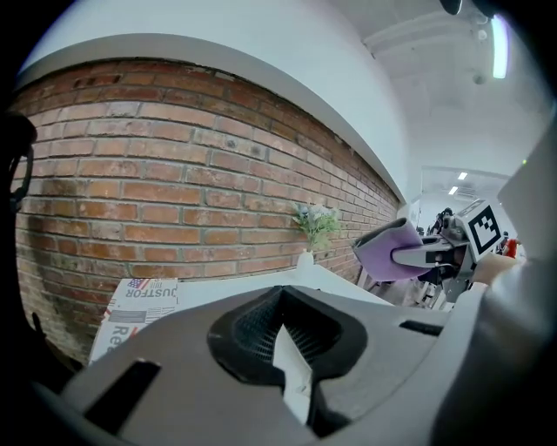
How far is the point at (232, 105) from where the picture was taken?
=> approximately 33.2 cm
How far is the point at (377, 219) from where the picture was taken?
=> approximately 117.0 cm
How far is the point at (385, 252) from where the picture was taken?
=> approximately 19.8 cm
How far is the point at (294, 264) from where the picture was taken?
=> approximately 60.0 cm
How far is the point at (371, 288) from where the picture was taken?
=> approximately 163.8 cm
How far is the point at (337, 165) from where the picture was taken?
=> approximately 65.7 cm
